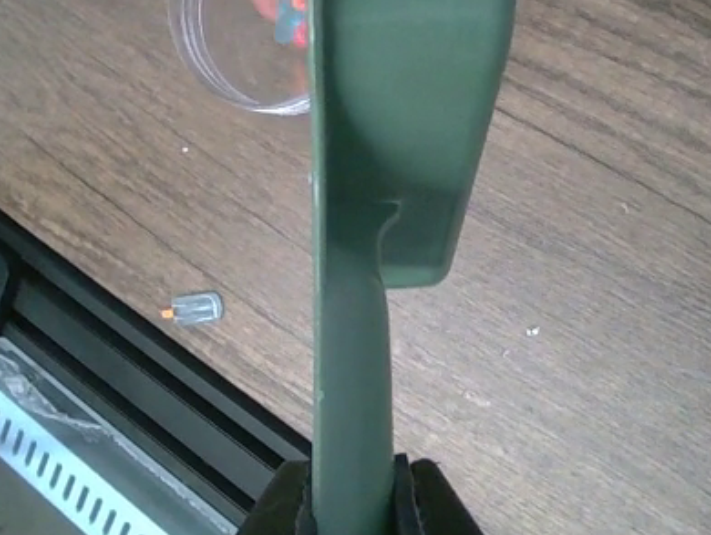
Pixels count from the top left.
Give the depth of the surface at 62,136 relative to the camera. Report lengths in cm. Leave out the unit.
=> 38
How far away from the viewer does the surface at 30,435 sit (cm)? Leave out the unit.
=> 42
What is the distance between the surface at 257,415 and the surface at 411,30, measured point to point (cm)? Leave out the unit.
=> 30
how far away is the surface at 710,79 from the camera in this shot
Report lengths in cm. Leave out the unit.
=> 26
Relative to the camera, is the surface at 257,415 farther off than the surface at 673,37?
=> Yep.
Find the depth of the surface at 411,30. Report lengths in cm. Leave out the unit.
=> 8
